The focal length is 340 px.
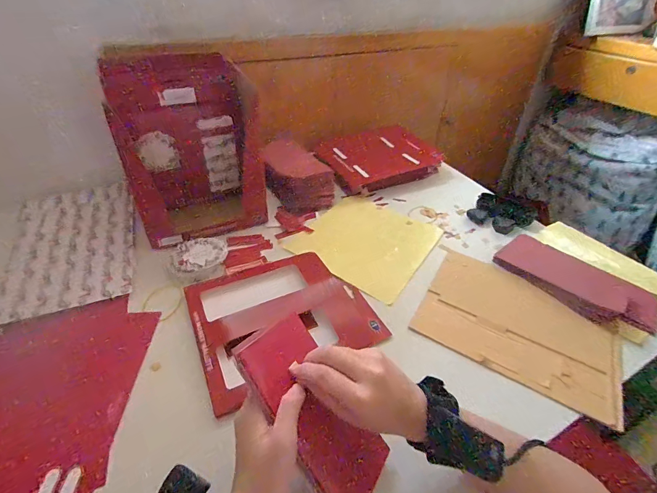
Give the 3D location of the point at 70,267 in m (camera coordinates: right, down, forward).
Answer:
(-0.392, 0.032, 0.535)

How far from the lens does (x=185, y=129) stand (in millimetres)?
596

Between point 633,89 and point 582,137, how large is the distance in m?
0.183

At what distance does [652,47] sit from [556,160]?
0.408 metres

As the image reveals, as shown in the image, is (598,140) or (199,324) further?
(598,140)

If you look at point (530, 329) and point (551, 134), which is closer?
point (530, 329)

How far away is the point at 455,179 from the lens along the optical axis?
799 mm

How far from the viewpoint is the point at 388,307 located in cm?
51.3

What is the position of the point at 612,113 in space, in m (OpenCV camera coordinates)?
(1.012, -0.476, 1.178)

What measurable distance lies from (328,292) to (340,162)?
361 mm

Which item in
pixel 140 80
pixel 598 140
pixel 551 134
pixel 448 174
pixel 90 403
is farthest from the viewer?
pixel 551 134

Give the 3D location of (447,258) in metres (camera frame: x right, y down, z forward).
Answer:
(0.207, 0.020, 0.589)

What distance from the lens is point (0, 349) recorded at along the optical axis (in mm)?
402

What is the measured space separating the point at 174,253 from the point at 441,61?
1226 mm

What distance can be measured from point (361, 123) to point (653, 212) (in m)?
1.155

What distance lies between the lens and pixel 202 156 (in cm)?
61.8

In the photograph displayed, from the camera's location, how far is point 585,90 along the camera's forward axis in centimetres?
121.1

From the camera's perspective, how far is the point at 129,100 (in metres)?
0.545

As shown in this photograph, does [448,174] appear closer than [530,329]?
No

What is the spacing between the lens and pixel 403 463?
1.192 feet

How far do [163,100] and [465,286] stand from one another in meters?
0.574

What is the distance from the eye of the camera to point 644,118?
1.085m

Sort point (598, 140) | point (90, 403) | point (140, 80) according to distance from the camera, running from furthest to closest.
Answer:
point (598, 140) > point (140, 80) > point (90, 403)
